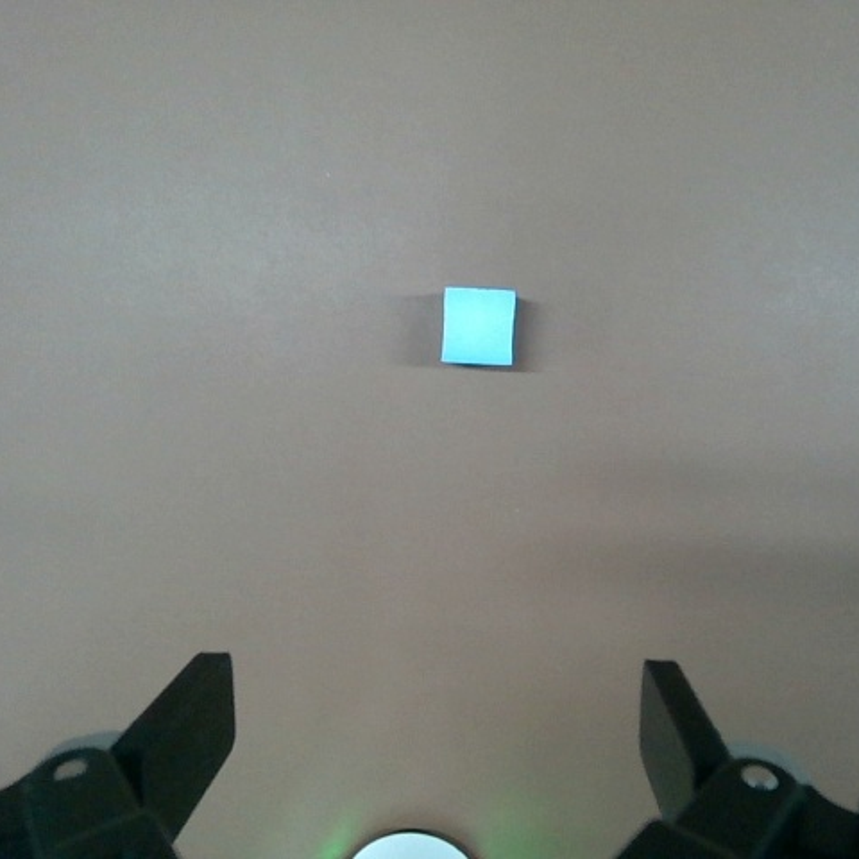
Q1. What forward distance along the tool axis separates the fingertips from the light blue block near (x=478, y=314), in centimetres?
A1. 42.1 cm.

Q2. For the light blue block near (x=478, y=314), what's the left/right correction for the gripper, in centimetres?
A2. Right: 0.7 cm.

